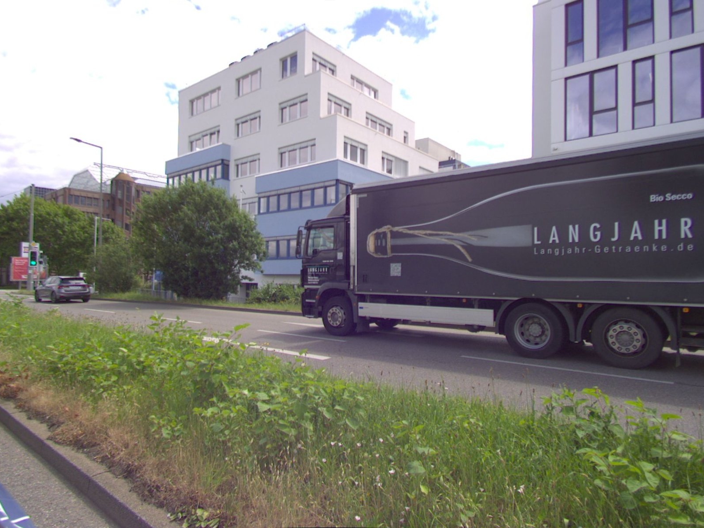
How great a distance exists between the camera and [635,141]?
6814 millimetres

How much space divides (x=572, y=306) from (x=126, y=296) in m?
24.3

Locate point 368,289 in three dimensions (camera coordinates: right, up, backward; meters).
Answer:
(0.34, -0.54, -9.68)

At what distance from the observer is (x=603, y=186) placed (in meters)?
7.03

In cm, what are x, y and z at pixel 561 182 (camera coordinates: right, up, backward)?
(343, 129, -737)

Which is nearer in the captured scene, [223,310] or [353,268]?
[353,268]

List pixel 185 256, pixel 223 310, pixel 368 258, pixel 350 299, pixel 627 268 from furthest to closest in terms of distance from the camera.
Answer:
pixel 185 256 → pixel 223 310 → pixel 350 299 → pixel 368 258 → pixel 627 268

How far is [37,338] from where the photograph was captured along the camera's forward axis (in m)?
6.84

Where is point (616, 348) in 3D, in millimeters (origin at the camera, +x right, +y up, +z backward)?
(4006, -1245, -6870)

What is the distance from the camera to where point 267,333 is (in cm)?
1091

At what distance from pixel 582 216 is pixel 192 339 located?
8265mm

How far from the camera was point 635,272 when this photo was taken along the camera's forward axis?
6.78 meters

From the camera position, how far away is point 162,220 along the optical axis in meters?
21.8

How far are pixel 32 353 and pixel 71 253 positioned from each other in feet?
220

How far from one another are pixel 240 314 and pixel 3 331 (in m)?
9.40

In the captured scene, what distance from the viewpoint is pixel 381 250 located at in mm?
9552

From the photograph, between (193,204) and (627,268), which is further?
(193,204)

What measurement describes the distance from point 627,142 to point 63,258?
75287mm

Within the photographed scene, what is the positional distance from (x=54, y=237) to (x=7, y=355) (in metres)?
76.5

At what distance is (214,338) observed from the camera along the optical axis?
10.1 meters

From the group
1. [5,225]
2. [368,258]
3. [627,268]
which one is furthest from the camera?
[5,225]

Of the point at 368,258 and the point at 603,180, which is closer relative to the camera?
the point at 603,180

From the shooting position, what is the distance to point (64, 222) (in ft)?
213
